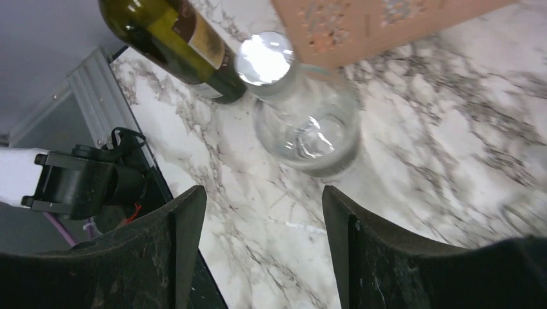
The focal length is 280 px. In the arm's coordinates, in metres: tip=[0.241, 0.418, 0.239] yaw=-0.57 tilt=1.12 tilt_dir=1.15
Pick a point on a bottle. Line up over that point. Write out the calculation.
Bottle: pixel (306, 109)
Where the gripper would land: (322, 208)
Error right in the picture ≈ 0.015 m, after correcting for the viewing angle (in raw pixels, the point is left of the landing spot)
Error up in the picture ≈ 0.062 m
Picture right, in the arm's axes = (cos(yaw), sin(yaw)) = (cos(-0.57), sin(-0.57)) = (0.842, -0.540)
Picture up, in the arm's axes = (-sin(yaw), cos(yaw)) = (0.540, 0.842)
Move = error right × picture right + error up × picture up = 0.015 × (0.842, -0.540) + 0.062 × (0.540, 0.842) = (0.046, 0.044) m
New position = tip + move = (0.241, 0.418) + (0.046, 0.044) = (0.287, 0.462) m
Distance to move = √(0.046² + 0.044²) = 0.064 m
Lined up before moving (within 0.02 m)? 0.064 ≥ 0.02, so no
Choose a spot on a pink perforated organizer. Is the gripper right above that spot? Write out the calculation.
Pink perforated organizer: pixel (340, 30)
Where the gripper would land: (322, 208)
Error right in the picture ≈ 0.039 m
Error up in the picture ≈ 0.185 m
Picture right, in the arm's axes = (cos(yaw), sin(yaw)) = (cos(-0.57), sin(-0.57)) = (0.842, -0.540)
Picture up, in the arm's axes = (-sin(yaw), cos(yaw)) = (0.540, 0.842)
Move = error right × picture right + error up × picture up = 0.039 × (0.842, -0.540) + 0.185 × (0.540, 0.842) = (0.133, 0.135) m
New position = tip + move = (0.241, 0.418) + (0.133, 0.135) = (0.374, 0.553) m
Distance to move = √(0.133² + 0.135²) = 0.190 m
Lined up (within 0.02 m)? 0.190 ≥ 0.02, so no
